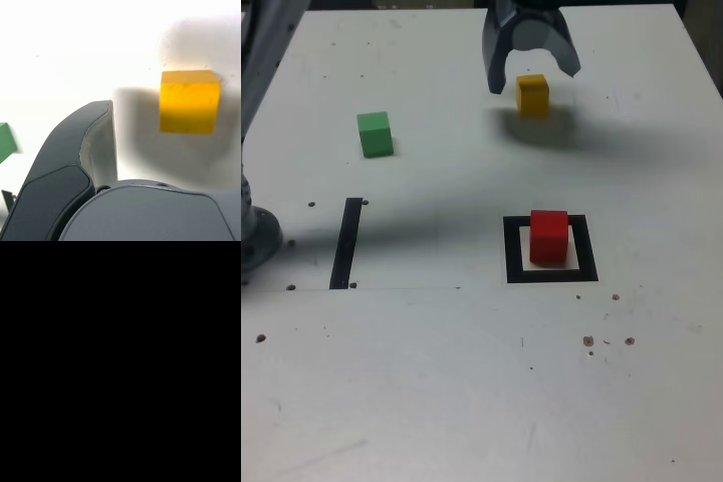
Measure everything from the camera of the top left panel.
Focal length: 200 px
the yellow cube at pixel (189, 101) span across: 4.0 cm
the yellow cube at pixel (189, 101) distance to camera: 13.9 cm
